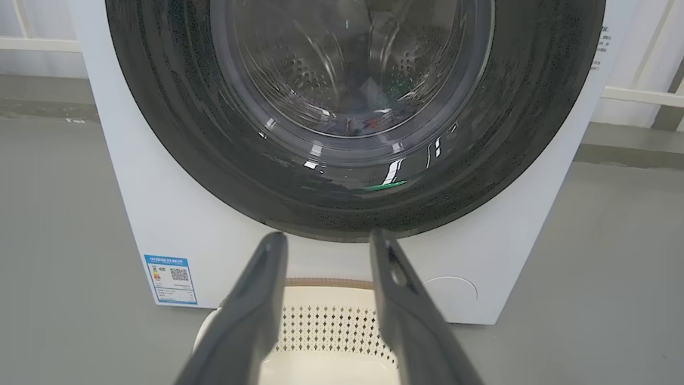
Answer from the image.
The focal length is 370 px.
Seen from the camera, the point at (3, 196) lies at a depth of 76.4 cm.
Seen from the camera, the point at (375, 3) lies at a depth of 37.4 cm.
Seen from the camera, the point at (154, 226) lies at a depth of 48.4 cm.
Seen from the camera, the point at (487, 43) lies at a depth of 37.0 cm.
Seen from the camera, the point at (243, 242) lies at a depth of 50.2 cm.
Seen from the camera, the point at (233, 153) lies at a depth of 40.8 cm.
